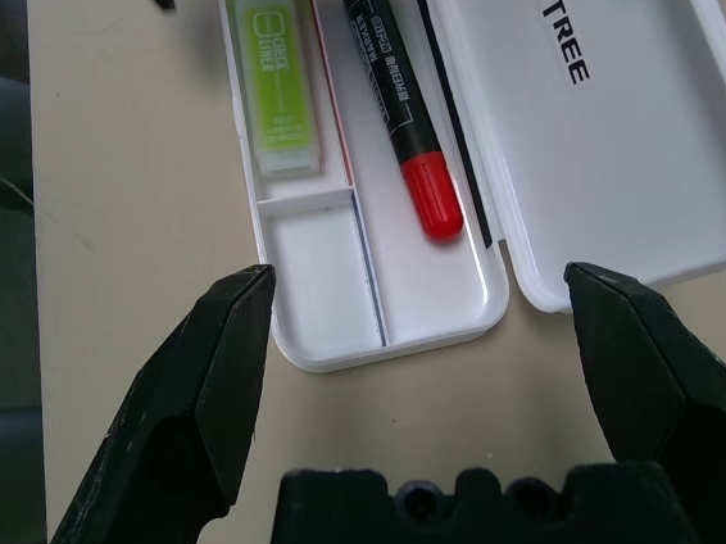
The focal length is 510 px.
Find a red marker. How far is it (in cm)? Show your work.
Pixel: (429, 180)
Edges: (380, 110), (421, 95)
Apparent size = √((421 − 380)² + (110 − 95)²) = 44 px
Real size ≈ 1.7 cm
Depth = focal length × real size / apparent size = 510 × 1.7 / 44 = 19.7 cm
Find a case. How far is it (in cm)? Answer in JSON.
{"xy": [602, 125], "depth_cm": 15.6}
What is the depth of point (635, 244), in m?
0.147
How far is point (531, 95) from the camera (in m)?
0.181
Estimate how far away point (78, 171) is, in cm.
19.0
